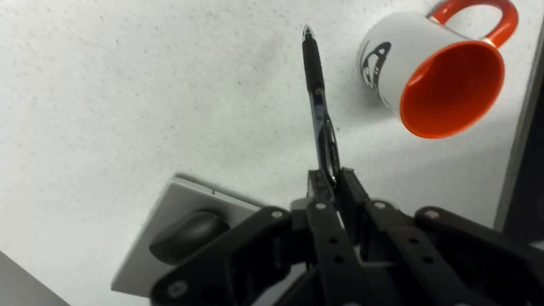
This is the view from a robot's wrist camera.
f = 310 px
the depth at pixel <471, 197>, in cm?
46.2 centimeters.

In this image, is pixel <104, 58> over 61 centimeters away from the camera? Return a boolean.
False

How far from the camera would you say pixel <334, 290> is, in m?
0.075 meters.

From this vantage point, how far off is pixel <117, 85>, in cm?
30.6 centimeters.

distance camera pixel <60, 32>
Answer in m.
0.272 meters.

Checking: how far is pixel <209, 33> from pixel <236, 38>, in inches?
1.0 inches.

